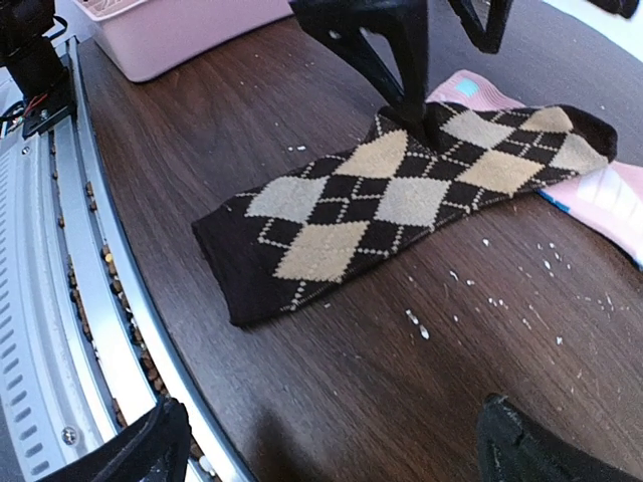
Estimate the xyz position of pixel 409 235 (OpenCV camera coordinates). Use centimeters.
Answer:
(4.4, -0.2, 17.6)

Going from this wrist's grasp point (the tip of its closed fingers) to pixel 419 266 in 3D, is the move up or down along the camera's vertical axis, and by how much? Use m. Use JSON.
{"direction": "up", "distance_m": 0.040}

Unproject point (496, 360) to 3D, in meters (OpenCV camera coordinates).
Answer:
(0.082, 0.059, 0.144)

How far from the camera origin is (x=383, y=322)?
0.517 ft

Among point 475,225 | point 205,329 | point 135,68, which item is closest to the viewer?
point 205,329

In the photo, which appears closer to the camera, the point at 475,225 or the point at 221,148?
the point at 475,225

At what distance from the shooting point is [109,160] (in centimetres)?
22.7

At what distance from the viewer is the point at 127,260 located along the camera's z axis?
0.593 ft

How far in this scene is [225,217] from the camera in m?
0.19

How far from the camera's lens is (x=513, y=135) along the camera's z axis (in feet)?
0.66

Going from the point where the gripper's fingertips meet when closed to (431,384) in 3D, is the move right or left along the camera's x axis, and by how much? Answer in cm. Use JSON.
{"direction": "right", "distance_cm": 4.6}

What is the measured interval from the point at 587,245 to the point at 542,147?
72 millimetres

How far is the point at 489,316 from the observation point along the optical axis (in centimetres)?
15.5

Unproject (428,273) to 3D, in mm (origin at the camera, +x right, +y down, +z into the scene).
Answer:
(52, 18, 170)

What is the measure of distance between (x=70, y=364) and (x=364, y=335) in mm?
162

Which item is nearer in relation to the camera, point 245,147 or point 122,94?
point 245,147

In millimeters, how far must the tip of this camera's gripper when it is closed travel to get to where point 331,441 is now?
51

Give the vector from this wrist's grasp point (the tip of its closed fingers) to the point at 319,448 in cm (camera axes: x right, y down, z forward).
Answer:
(-0.4, 3.6, 3.7)

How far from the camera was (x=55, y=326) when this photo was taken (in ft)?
0.51

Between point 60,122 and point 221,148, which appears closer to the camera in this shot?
point 221,148

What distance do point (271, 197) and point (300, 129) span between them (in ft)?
0.22

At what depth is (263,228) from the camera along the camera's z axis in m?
0.18

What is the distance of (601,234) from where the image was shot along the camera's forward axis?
0.18 metres

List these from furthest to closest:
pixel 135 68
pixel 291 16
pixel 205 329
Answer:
pixel 291 16 → pixel 135 68 → pixel 205 329

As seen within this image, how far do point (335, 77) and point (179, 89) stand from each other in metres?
0.14

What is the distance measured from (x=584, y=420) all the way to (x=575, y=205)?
133 mm

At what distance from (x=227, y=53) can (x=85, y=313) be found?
0.27m
